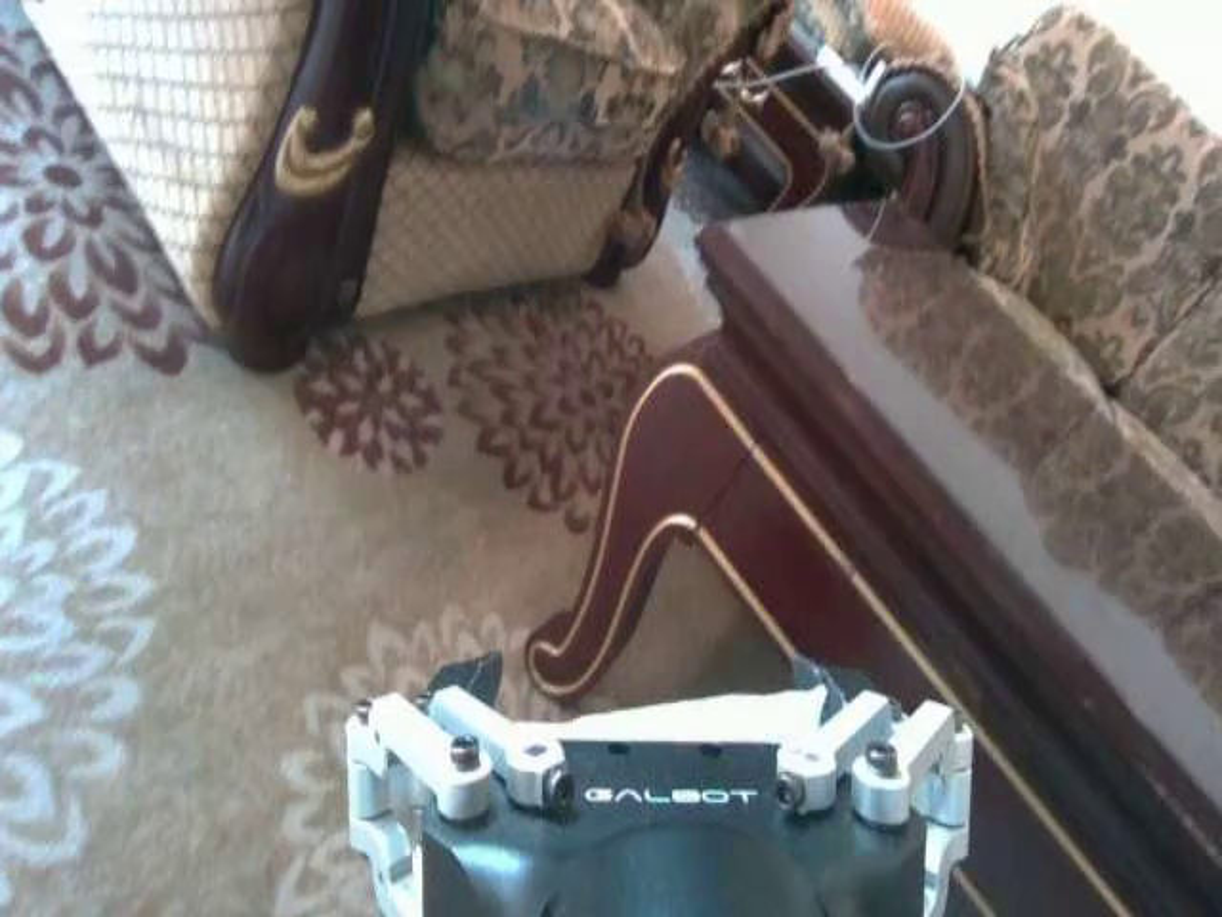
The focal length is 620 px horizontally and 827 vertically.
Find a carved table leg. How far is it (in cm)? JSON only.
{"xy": [676, 459], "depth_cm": 62.5}
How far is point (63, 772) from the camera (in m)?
0.53
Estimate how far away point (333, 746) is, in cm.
64.4
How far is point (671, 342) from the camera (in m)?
1.50
